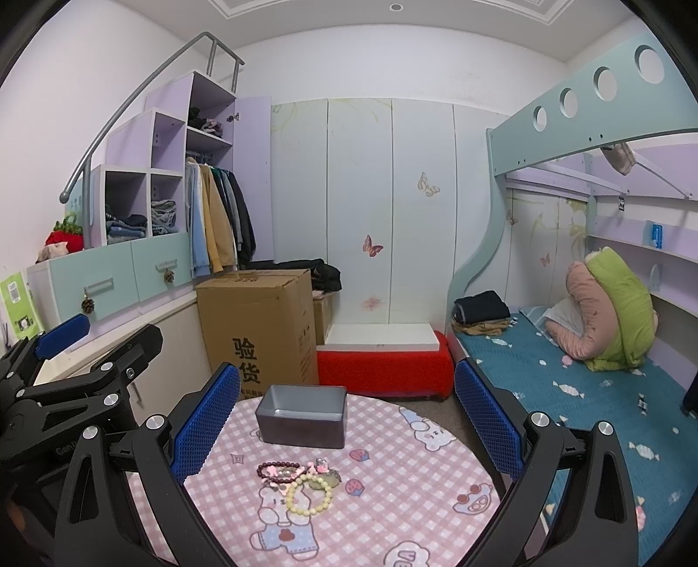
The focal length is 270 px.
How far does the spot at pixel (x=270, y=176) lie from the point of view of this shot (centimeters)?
Roughly 153.9 cm

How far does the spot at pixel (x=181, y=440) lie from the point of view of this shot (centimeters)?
Roughly 6.2 cm

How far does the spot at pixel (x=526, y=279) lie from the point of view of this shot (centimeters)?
Roughly 153.3 cm

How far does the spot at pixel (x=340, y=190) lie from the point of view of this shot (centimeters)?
Roughly 156.5 cm

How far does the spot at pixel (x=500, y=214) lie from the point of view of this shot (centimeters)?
Roughly 144.3 cm

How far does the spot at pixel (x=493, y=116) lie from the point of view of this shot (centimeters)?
Roughly 129.8 cm

